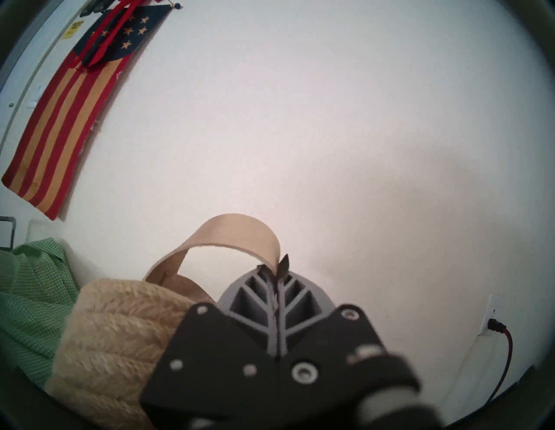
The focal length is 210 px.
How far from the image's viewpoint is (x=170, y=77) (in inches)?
19.19

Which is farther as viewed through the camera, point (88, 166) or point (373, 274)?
point (88, 166)

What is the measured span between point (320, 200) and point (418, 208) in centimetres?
22.3

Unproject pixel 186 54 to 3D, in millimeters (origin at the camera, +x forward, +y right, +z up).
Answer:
(497, -230, 411)

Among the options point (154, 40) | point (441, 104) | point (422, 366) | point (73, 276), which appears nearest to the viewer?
point (422, 366)

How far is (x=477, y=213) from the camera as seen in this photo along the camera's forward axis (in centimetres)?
43.7

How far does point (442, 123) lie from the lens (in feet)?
1.529

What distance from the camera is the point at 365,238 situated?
433mm

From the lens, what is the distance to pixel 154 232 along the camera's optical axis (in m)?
0.438

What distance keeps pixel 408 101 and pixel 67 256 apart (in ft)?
3.035

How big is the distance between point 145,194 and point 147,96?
0.255 m

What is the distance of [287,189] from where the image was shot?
0.447 meters

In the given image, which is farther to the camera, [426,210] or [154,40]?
[154,40]

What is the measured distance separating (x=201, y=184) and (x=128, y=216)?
0.596ft

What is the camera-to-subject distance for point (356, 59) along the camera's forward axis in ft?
1.605

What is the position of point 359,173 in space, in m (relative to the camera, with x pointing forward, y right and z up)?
(0.450, 0.184, 0.080)

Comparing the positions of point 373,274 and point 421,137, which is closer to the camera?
point 373,274

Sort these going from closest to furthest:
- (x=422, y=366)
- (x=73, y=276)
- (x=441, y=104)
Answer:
(x=422, y=366) < (x=73, y=276) < (x=441, y=104)

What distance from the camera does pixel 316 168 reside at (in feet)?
1.485

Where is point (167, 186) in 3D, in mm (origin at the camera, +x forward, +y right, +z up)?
(450, -236, 53)

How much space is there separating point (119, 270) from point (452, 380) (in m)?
0.845

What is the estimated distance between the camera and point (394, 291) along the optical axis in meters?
0.418

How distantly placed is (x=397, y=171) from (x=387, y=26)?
18.12 inches
